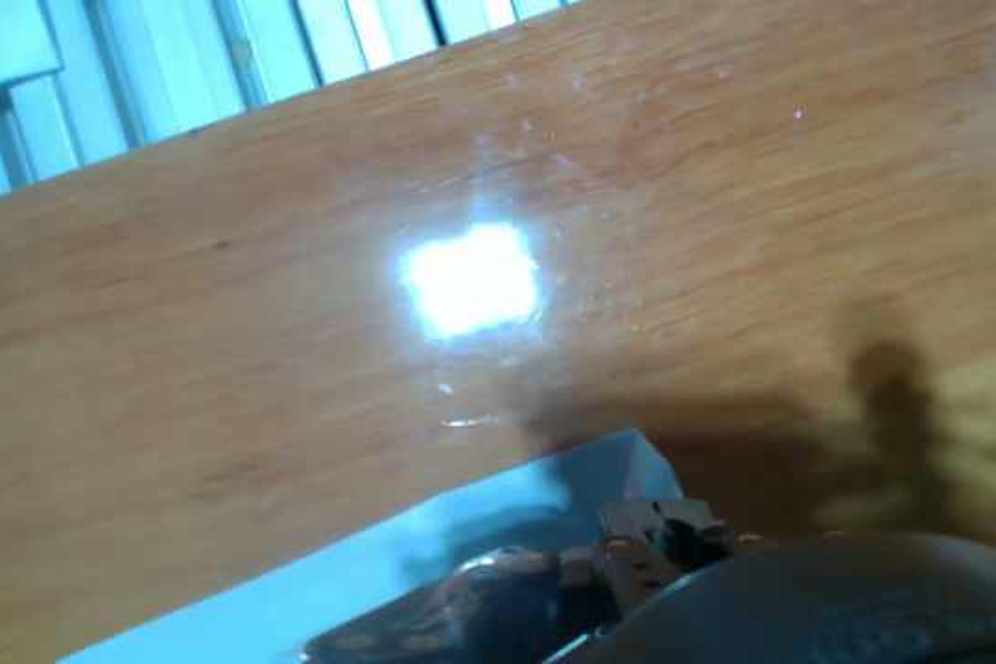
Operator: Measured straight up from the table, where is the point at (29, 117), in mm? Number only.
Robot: 0
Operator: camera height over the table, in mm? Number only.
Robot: 296
